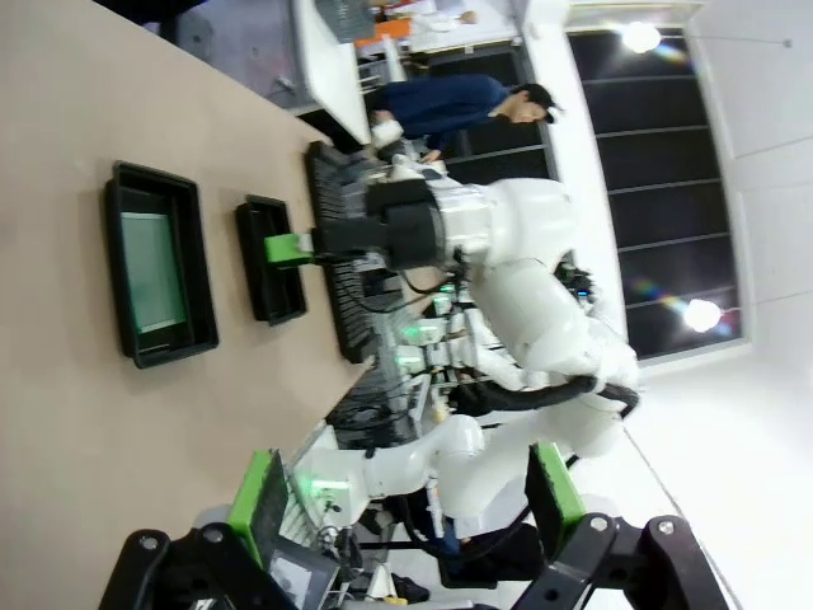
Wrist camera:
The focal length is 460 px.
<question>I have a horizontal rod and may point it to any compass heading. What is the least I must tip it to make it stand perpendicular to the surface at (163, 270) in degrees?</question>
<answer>89°</answer>
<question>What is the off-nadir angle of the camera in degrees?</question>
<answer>80°</answer>
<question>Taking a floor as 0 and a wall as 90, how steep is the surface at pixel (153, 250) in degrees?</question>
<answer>1°</answer>
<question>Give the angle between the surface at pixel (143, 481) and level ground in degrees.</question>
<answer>0°</answer>
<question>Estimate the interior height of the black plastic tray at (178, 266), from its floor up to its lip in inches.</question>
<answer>1.1 in</answer>
